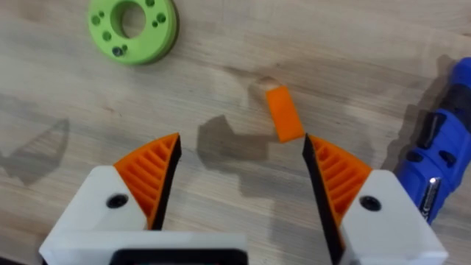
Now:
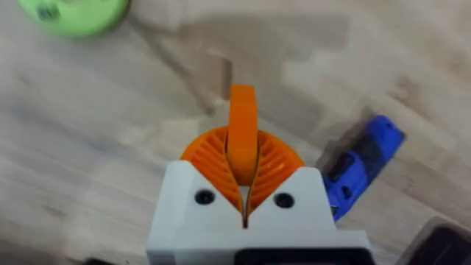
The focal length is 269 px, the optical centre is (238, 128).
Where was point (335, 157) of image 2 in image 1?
[421, 121]
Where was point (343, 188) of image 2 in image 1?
[441, 153]
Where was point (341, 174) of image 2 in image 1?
[432, 137]
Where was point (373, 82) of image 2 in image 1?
[443, 27]
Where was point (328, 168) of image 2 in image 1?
[415, 137]
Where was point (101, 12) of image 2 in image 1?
[155, 36]
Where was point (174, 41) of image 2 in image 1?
[219, 46]
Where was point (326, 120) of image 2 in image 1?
[396, 83]
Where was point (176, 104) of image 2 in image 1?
[234, 103]
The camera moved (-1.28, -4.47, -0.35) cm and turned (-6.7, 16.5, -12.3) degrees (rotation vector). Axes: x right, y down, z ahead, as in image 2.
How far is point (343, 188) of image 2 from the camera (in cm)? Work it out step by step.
Same point in image 1: (441, 153)
Lens distortion: small
With the camera's turn undone = (441, 153) rotated by (6.7, -16.5, 12.3) degrees = (333, 149)
Shift in y = 149 − 188 = -39 px
Pixels from centre = 149 − 128 = 21 px
Depth = (focal length × move down − pixels from centre × move ahead) ÷ shift = (269 × (-4.47) − 21 × (-0.35)) ÷ (-39) = (-1202.43 − (-7.35)) ÷ (-39) = -1195.08 ÷ (-39) = 30.6 cm
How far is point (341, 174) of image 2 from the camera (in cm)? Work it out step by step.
Same point in image 1: (432, 137)
Lens distortion: small
With the camera's turn undone = (432, 137) rotated by (6.7, -16.5, 12.3) degrees = (330, 134)
Shift in y = 134 − 174 = -40 px
Pixels from centre = 134 − 128 = 6 px
Depth = (focal length × move down − pixels from centre × move ahead) ÷ shift = (269 × (-4.47) − 6 × (-0.35)) ÷ (-40) = (-1202.43 − (-2.1)) ÷ (-40) = -1200.33 ÷ (-40) = 30.0 cm
